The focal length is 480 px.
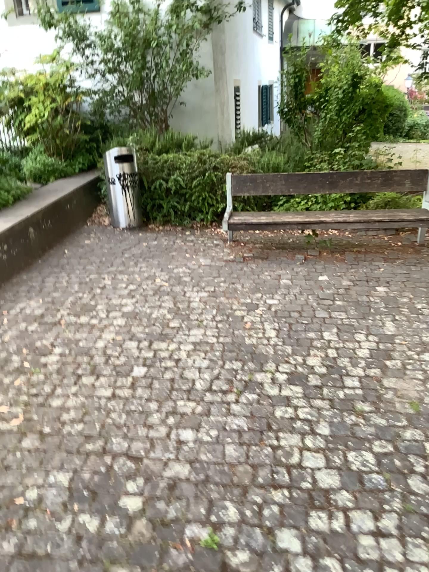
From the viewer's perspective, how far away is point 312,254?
461 cm

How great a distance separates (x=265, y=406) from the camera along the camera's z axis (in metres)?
2.38

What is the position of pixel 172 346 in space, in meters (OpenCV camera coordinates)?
(-0.27, 0.39, 2.98)

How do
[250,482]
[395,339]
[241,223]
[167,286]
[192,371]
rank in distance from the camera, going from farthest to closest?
1. [241,223]
2. [167,286]
3. [395,339]
4. [192,371]
5. [250,482]

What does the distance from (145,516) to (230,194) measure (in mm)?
3509

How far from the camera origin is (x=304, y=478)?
1.92 metres

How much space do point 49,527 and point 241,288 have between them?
242cm

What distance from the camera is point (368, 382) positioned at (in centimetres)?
256

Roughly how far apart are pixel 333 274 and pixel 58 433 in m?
2.67

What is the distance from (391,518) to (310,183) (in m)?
3.60

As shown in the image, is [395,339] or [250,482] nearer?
[250,482]

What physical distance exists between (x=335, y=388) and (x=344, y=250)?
7.77 feet

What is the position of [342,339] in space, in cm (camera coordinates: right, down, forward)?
(80, 35, 300)

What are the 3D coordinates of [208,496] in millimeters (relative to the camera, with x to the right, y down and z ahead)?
(-30, 823, 1850)

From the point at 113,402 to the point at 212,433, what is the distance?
57cm

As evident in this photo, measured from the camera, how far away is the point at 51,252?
15.7ft

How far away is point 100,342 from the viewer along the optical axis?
305 cm

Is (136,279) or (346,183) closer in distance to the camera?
(136,279)

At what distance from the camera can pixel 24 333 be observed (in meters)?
3.19

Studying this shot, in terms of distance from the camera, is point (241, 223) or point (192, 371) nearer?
point (192, 371)

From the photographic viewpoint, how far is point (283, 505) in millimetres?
1794

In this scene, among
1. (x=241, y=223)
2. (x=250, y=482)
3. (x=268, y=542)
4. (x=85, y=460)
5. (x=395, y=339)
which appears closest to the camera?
(x=268, y=542)

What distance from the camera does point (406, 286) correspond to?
3762 mm
